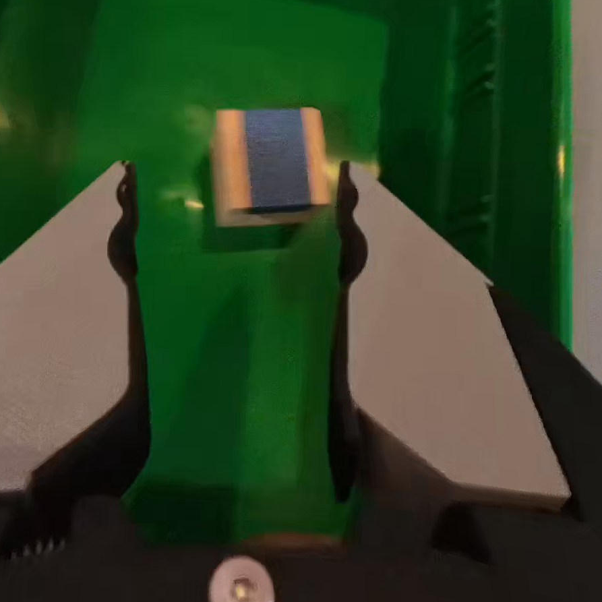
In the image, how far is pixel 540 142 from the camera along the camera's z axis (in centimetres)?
16.4

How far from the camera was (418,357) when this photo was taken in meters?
0.083

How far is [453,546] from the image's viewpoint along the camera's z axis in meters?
0.073

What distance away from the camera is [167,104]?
0.229m

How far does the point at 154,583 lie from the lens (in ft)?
0.176

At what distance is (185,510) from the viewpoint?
0.229m

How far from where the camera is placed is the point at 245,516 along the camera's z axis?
0.235 metres

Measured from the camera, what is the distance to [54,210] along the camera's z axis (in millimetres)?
217
